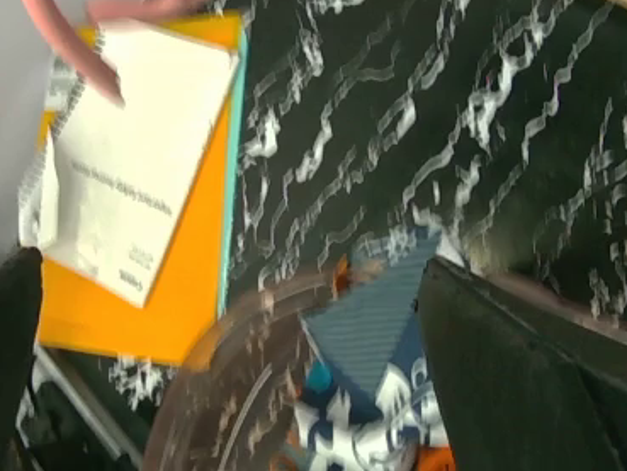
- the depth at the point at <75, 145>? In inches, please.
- 26.2 in
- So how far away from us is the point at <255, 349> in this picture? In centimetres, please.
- 57.1 cm
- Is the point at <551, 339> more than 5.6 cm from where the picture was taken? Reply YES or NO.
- YES
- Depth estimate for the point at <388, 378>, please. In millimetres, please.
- 405 mm
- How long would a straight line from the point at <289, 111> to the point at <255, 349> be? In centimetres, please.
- 20.7 cm
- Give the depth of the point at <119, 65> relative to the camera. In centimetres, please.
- 66.0 cm
